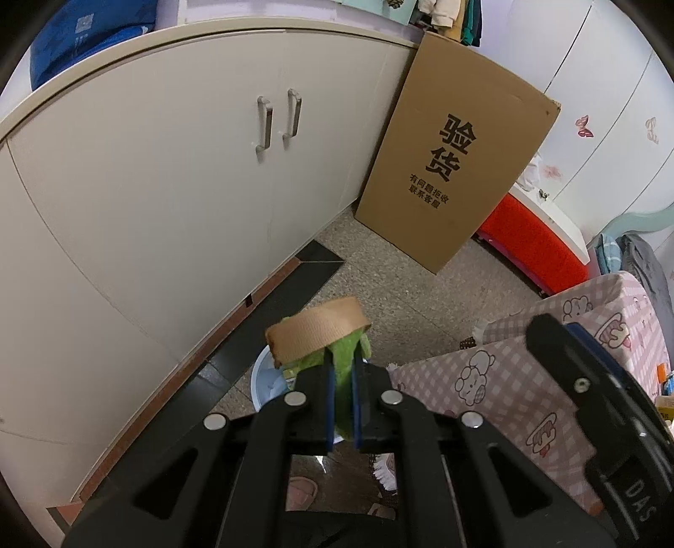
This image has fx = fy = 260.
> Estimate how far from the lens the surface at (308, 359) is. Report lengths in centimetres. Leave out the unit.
10.1
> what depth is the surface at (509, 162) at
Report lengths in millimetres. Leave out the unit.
585
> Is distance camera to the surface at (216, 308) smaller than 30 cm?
no
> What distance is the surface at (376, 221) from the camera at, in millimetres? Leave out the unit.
1044
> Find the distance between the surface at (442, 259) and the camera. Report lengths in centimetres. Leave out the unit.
97.8
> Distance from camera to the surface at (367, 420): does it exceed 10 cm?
no
